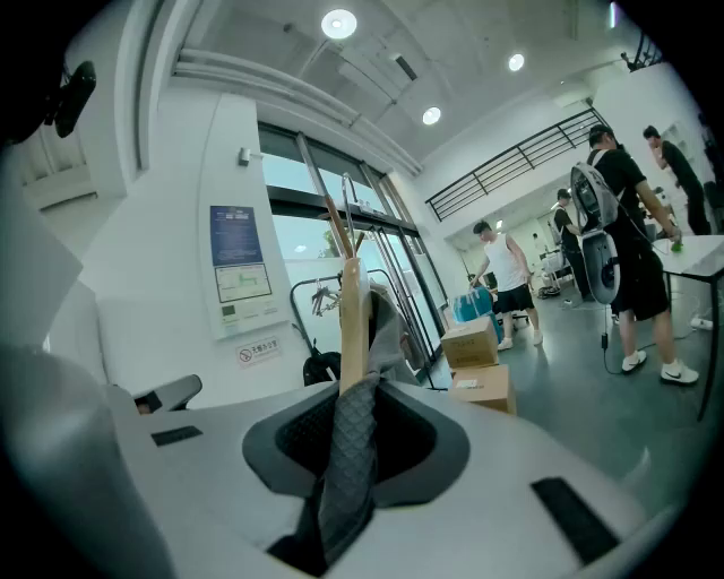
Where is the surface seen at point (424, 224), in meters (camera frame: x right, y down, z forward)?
(1.605, -1.793, 3.998)

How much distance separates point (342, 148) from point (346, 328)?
13.921 ft

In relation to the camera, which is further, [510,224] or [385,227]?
[510,224]

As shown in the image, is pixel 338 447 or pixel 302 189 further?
pixel 302 189

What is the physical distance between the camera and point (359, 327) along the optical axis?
10.1 centimetres

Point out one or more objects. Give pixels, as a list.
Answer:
- pale wooden hanger (353, 321)

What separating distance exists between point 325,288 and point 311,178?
1996 mm

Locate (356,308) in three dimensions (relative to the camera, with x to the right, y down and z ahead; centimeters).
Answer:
(-0.3, 0.8, 10.5)

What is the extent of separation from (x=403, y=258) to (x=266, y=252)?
2469 mm

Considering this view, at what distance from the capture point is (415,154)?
4.161 meters

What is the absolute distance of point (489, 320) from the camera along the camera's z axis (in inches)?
46.25

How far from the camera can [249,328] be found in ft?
2.622

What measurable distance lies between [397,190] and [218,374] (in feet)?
16.714

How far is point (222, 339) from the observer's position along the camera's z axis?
0.708 metres

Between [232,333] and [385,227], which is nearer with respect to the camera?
[232,333]

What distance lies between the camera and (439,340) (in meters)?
2.956

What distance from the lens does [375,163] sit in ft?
12.112

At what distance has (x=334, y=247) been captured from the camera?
198.3cm
